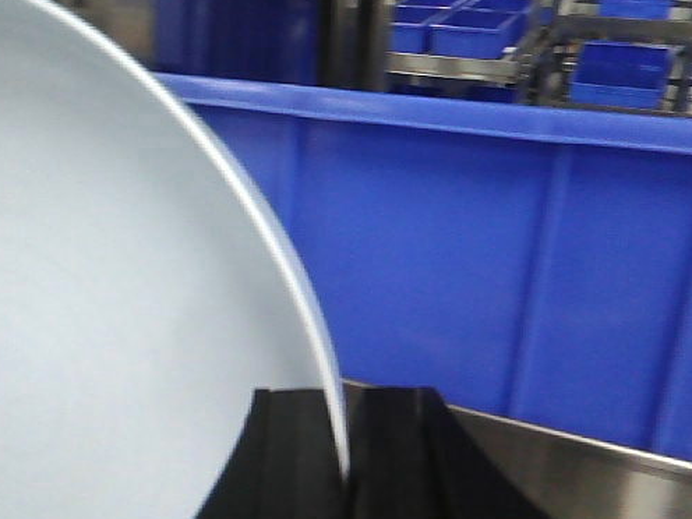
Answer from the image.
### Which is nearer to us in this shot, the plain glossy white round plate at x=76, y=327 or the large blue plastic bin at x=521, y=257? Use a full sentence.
Between the large blue plastic bin at x=521, y=257 and the plain glossy white round plate at x=76, y=327, the nearer to the camera turns out to be the plain glossy white round plate.

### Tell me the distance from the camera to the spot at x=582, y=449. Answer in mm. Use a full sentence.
The camera is separated from the spot at x=582, y=449 by 349 millimeters.

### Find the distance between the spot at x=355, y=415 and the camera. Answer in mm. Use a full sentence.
The scene depth at the spot at x=355, y=415 is 107 millimeters.

